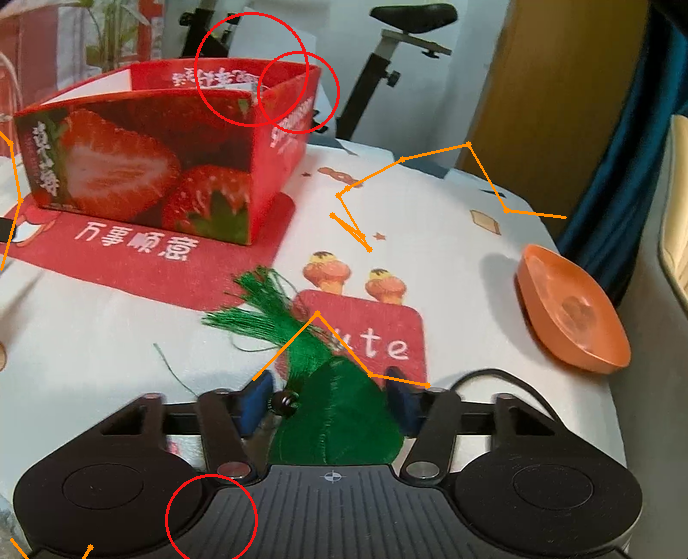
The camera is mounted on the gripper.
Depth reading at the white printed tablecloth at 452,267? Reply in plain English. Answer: Estimated at 284 millimeters.
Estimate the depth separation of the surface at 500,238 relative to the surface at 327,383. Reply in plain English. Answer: Roughly 212 millimeters.
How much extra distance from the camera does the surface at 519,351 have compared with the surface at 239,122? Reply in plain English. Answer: Around 42 millimeters deeper.
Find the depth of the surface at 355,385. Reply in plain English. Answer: Somewhere near 136 millimeters.
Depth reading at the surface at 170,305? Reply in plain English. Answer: It's roughly 209 millimeters from the lens.
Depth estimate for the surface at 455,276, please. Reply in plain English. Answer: I'd estimate 275 millimeters.
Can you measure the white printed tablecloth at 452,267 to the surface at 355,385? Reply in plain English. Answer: Close to 194 millimeters.
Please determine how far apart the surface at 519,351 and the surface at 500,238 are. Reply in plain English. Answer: Around 178 millimeters.
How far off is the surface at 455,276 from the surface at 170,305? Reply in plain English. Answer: Around 238 millimeters, point to point.
